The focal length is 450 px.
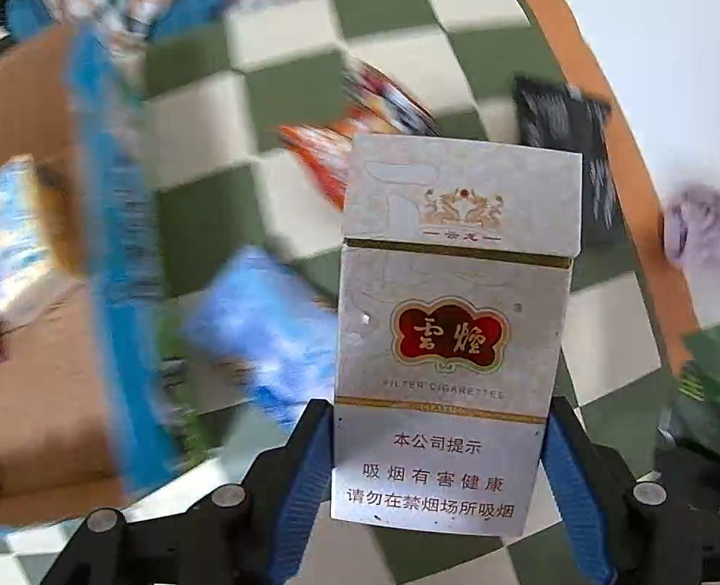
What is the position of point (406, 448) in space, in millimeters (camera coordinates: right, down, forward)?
(12, 44, 120)

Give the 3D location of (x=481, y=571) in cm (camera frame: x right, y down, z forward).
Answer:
(7.7, 19.6, 26.3)

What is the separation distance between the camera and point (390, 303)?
4.60 inches

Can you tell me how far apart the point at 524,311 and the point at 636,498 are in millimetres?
56

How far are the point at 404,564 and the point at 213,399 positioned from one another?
0.165 metres

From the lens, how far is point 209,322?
9.63 inches

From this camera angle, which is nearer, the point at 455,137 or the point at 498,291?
the point at 498,291

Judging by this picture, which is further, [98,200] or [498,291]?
[98,200]

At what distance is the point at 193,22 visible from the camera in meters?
0.684

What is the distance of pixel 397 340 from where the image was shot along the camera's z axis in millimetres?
118

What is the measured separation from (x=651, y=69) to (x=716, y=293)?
21.3 centimetres

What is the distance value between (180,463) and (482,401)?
15.9cm

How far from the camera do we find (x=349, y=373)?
12.2 cm

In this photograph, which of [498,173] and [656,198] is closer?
[498,173]

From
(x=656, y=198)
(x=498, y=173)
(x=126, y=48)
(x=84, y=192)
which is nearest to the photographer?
(x=498, y=173)

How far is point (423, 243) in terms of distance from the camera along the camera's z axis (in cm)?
11.3

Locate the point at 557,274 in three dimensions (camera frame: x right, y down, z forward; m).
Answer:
(0.050, -0.005, 0.108)

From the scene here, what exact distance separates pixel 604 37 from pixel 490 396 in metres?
0.370

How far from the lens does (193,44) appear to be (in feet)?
0.991

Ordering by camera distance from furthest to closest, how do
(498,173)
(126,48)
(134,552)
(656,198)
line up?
1. (126,48)
2. (656,198)
3. (498,173)
4. (134,552)

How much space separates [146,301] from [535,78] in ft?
0.987

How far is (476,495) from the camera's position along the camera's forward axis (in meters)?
0.119

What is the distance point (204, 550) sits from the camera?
6.6cm
